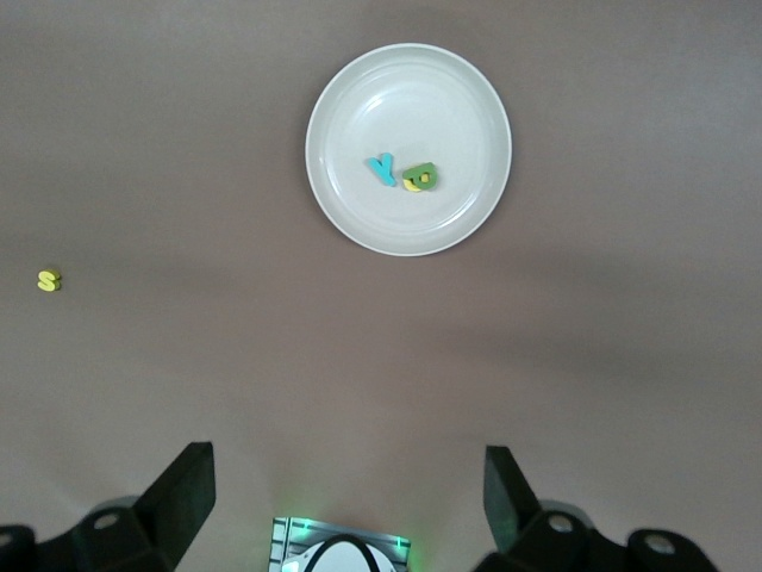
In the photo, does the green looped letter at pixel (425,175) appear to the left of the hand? nope
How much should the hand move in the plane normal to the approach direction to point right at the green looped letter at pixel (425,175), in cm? 5.6cm to the right, then 13.6cm up
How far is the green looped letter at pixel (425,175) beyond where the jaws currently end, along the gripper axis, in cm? approx. 31.6cm
